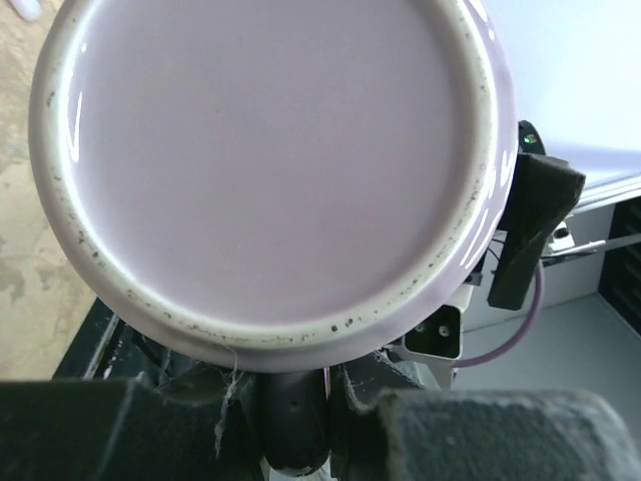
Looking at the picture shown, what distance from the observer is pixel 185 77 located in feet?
0.269

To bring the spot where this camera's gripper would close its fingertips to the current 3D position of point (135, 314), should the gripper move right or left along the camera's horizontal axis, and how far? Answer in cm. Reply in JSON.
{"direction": "left", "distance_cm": 3.0}

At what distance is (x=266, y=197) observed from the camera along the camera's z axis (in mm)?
80

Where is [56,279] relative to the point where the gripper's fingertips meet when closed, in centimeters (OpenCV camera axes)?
(-19.4, 0.2, 14.1)

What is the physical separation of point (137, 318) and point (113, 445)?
0.053 metres

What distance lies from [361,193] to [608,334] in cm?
347.1

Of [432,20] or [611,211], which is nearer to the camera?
[432,20]

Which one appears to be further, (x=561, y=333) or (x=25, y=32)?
(x=561, y=333)

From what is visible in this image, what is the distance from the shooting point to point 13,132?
0.942 feet

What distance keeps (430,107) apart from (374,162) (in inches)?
0.65

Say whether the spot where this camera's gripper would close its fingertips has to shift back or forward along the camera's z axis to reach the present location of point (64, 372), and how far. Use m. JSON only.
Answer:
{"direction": "forward", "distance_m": 0.126}

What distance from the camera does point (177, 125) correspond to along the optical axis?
8.1cm

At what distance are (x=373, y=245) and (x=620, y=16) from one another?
30.22 inches

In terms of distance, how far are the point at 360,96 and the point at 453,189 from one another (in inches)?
1.07

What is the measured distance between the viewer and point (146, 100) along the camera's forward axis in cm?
8.2

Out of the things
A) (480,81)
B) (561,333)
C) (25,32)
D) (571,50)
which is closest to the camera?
(480,81)

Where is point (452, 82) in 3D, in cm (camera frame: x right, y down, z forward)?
(2.6, -3.3, 8.0)

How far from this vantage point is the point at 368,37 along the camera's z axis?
0.082 m

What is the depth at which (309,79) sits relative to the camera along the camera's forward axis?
0.268ft

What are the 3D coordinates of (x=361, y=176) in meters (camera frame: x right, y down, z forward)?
(0.007, -0.014, 0.080)

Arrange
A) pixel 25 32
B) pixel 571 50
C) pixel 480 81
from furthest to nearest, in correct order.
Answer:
1. pixel 571 50
2. pixel 25 32
3. pixel 480 81

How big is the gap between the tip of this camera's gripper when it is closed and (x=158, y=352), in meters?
0.291

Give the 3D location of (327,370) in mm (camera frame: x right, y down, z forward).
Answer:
(0, 28, 87)

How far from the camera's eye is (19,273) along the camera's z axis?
0.849 ft

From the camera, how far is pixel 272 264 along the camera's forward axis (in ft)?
0.259

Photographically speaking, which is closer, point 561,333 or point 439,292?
point 439,292
